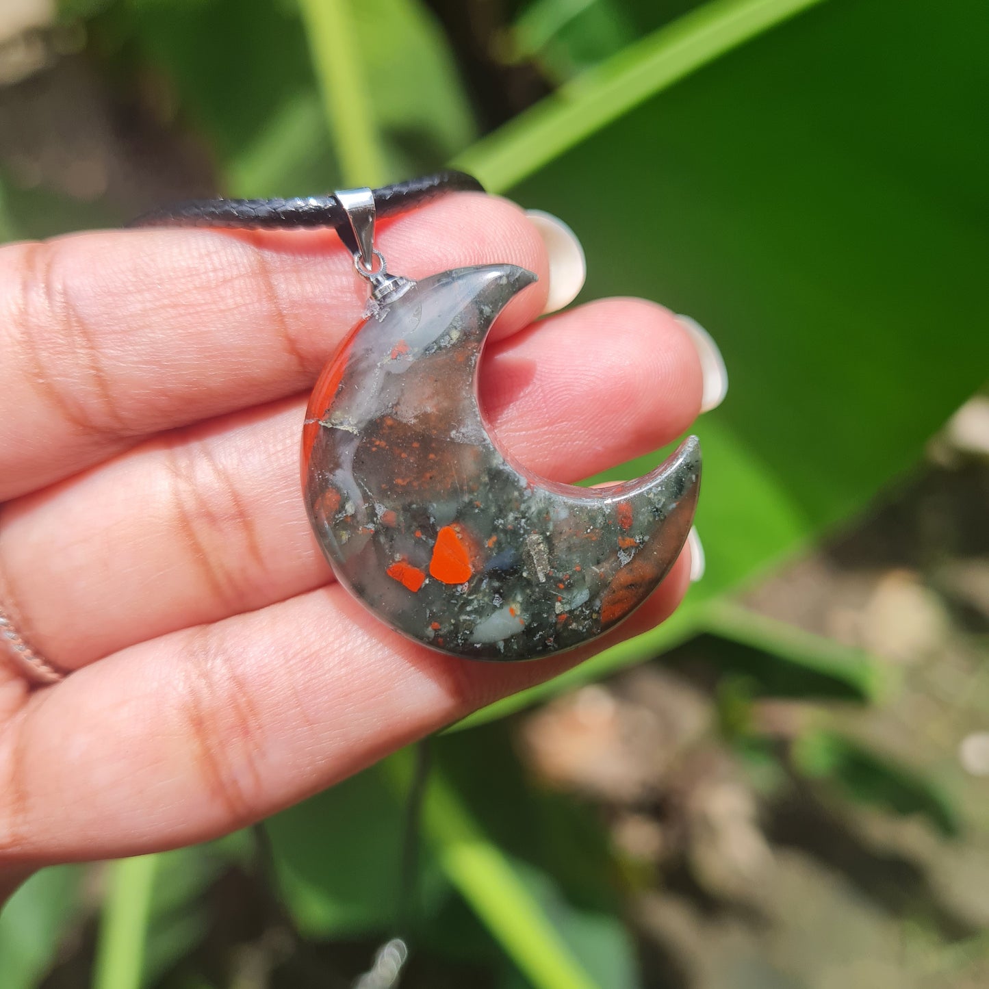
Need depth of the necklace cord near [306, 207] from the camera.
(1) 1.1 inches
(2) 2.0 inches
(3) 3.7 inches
3
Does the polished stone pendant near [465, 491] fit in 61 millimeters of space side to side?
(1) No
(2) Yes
2
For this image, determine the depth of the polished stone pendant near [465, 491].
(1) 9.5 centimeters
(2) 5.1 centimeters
1
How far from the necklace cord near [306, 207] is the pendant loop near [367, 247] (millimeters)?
6 millimeters
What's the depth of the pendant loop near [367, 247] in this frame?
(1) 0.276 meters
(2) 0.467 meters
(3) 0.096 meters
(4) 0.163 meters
3
